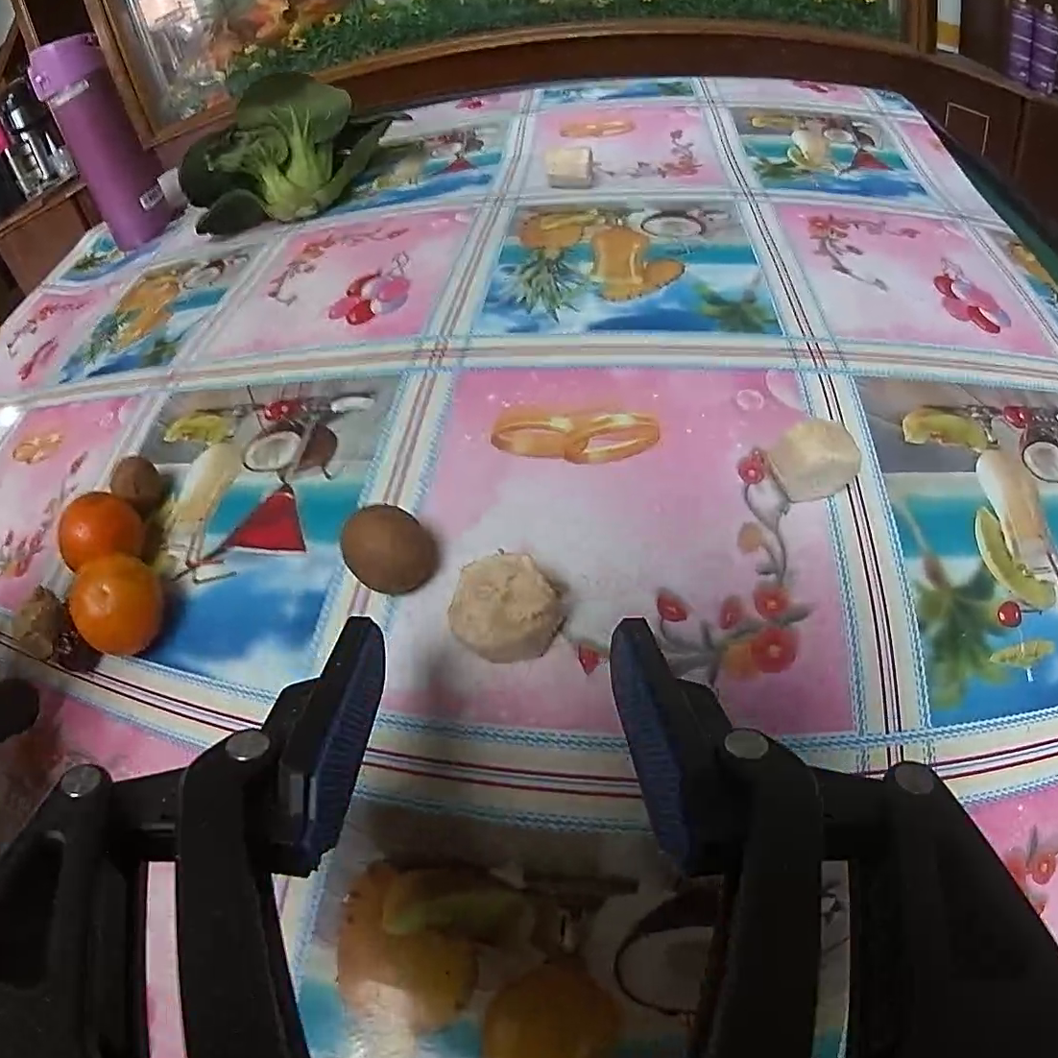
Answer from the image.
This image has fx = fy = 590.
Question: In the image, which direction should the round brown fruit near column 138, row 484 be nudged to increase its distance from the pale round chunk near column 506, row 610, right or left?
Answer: Left.

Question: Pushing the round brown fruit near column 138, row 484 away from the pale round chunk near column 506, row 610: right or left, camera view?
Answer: Left.

